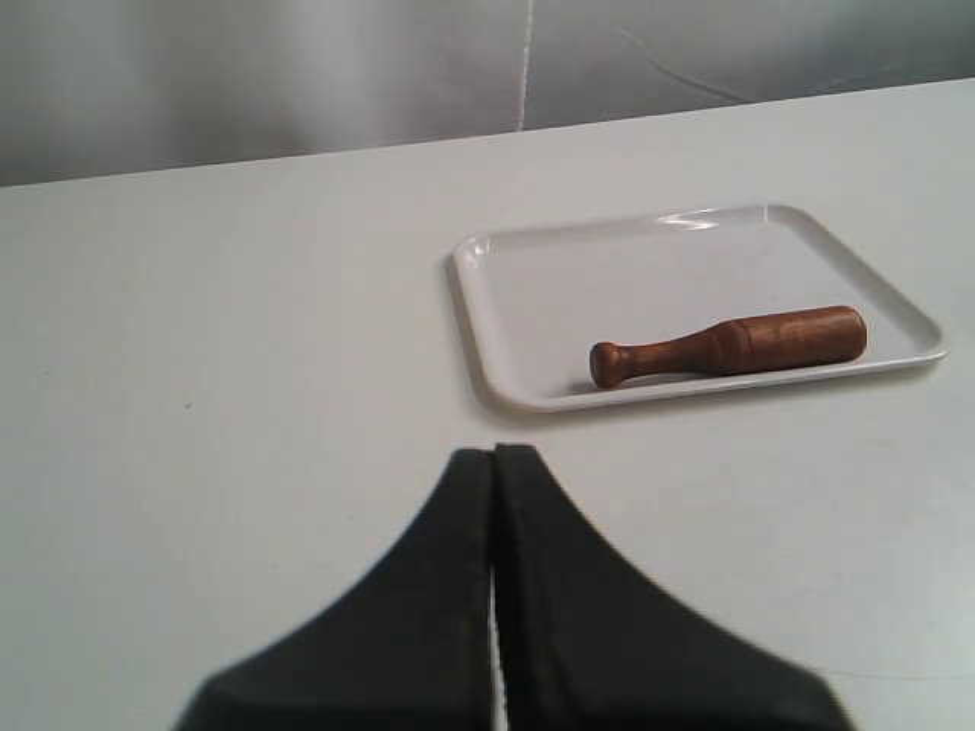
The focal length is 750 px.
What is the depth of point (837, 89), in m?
0.744
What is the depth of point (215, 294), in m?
0.510
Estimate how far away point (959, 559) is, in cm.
31.8
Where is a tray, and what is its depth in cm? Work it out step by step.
Pixel: (520, 290)
Endpoints: (471, 328), (887, 281)
Apparent size = sqrt((887 - 471)^2 + (328 - 281)^2) = 419 px
True size ≈ 25.1 cm
Depth = focal length * true size / apparent size = 750 * 25.1 / 419 = 44.9 cm
